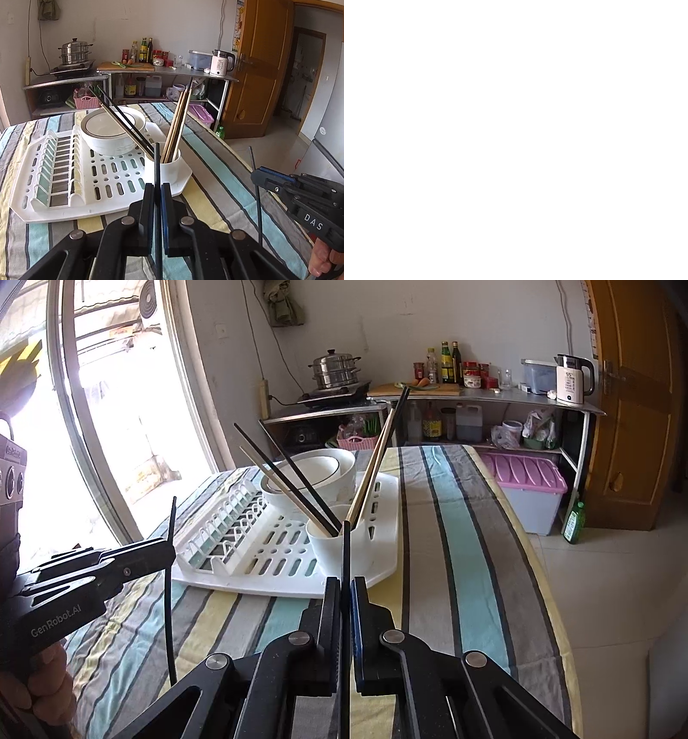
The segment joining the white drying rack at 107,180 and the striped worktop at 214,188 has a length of 0.230m.
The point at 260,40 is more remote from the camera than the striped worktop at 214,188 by 0.926m.
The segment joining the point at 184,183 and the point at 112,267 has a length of 0.282m.
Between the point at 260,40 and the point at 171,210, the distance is 1.818m.
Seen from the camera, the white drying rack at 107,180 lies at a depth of 0.315m.
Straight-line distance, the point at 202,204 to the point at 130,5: 1.703m.
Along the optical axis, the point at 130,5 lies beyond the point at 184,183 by 0.839m.
